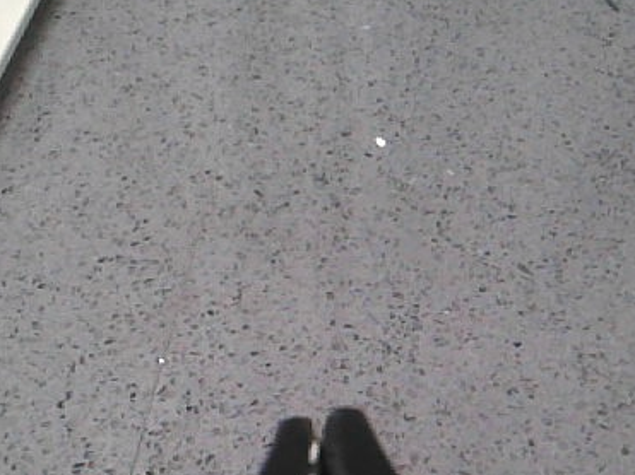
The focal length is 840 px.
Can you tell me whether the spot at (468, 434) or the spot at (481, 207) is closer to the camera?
The spot at (468, 434)

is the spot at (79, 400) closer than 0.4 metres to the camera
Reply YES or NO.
YES

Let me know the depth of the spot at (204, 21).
About 0.389 metres

